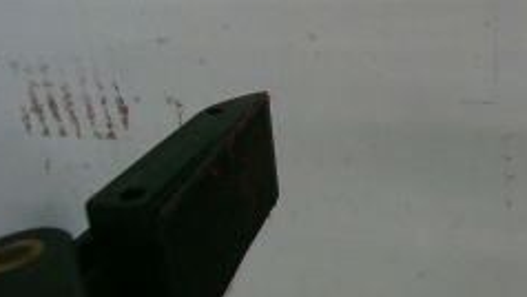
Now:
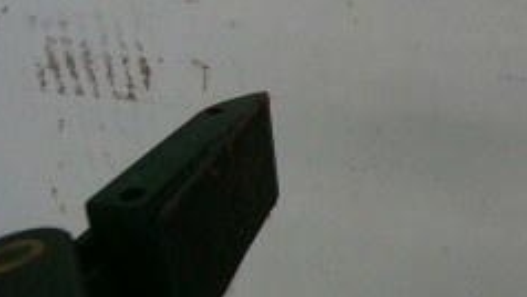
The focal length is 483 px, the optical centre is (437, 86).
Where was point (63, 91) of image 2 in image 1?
[47, 133]
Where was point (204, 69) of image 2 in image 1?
[178, 107]
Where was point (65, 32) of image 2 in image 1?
[46, 76]
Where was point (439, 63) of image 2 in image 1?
[401, 90]
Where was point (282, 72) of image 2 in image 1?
hidden
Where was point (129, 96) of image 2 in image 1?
[109, 135]
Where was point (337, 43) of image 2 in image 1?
[302, 75]
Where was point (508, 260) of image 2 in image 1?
[484, 284]
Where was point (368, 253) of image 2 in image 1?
[347, 281]
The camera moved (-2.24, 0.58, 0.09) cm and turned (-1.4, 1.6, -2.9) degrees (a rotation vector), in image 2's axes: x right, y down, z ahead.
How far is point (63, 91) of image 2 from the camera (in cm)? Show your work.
In image 1: (47, 133)
Lens distortion: too large to triangulate
Depth by eye ≈ 26.7 cm
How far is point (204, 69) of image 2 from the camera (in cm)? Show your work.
In image 1: (178, 107)
Lens distortion: small
With the camera's turn undone = (178, 107) rotated by (1.4, -1.6, 2.9) degrees = (160, 82)
Parallax in x = 160 - 204 = -44 px
Pixels from centre = 160 - 437 = -277 px
Depth = (focal length × move right - pixels from centre × move ahead) / parallax = (483 × (-2.24) - (-277) × 0.09) / (-44) = (-1081.92 - (-24.93)) / (-44) = -1056.99 / (-44) = 24.0 cm
